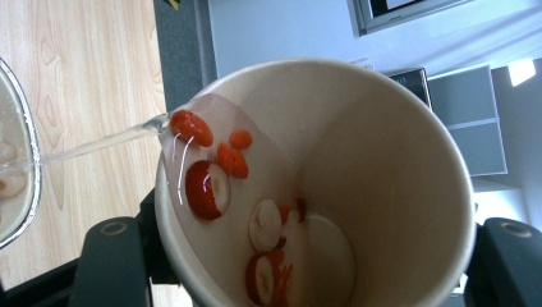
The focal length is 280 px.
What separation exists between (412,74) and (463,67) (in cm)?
38.5

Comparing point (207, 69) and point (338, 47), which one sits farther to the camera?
point (207, 69)

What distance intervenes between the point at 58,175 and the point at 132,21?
0.928 ft

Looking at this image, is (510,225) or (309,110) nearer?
(510,225)

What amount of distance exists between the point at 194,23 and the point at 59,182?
162.4 centimetres

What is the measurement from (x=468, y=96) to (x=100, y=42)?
2.008 meters

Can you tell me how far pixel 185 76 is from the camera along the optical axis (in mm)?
1539

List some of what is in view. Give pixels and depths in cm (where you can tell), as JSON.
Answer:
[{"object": "metal container", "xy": [15, 186], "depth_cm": 18.1}, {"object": "thin stream", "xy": [96, 146], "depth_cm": 36.7}, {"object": "cup", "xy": [357, 159]}]

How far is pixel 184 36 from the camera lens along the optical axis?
158.4 cm

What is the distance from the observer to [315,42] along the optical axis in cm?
144.4

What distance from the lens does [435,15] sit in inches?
48.69

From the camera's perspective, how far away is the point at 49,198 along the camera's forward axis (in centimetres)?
30.6

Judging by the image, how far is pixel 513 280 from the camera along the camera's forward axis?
0.169ft

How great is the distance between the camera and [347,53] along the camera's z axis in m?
1.388

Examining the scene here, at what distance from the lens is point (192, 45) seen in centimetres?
163.5

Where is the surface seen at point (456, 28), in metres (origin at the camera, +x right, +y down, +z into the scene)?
(0.815, -0.543, 1.203)

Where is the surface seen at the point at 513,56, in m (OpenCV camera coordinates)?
(1.431, -0.567, 1.625)

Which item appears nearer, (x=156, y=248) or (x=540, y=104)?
(x=156, y=248)
